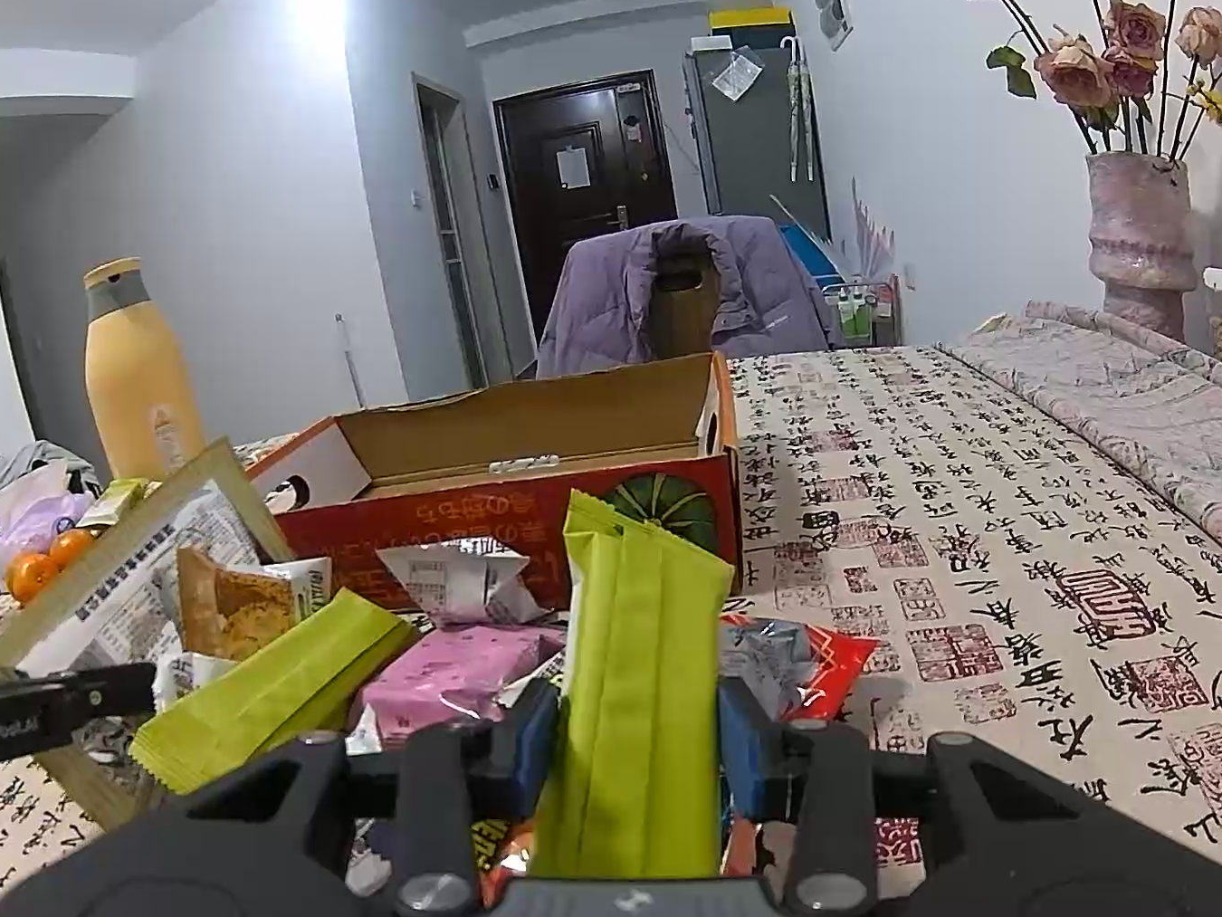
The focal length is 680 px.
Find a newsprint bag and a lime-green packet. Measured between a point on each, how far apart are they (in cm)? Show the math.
Newsprint bag: at (138, 580), depth: about 24.1 cm
Lime-green packet: at (635, 662), depth: about 14.1 cm
Offset across the image: about 22.3 cm
Depth offset = 24.1 - 14.1 = 10.0 cm
Distance = sqrt(offset across the image^2 + depth offset^2) = sqrt(22.3^2 + 10.0^2) = 24.4 cm
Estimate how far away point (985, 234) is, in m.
1.223
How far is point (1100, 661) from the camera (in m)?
0.218
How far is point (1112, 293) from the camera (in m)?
0.588
